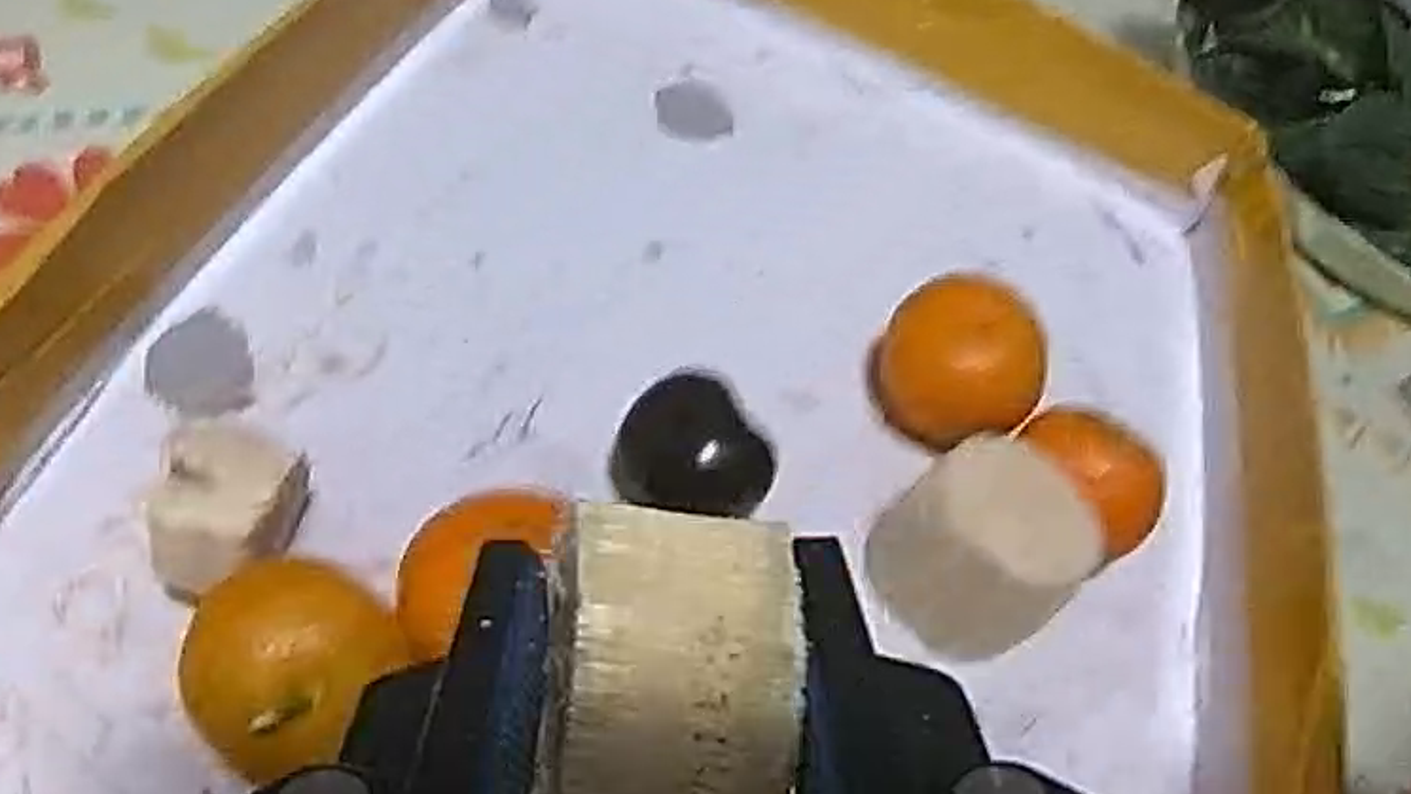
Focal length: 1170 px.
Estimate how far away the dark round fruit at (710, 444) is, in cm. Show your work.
Real size ≈ 2.8 cm
Edges: (619, 433), (772, 453)
Size in pixels = sqrt((772 - 619)^2 + (453 - 433)^2) = 154 px
Distance = focal length * real size / size in pixels = 1170 * 2.8 / 154 = 21.3 cm
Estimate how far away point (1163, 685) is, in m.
0.219
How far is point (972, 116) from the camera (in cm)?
34.4
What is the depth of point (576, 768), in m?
0.105
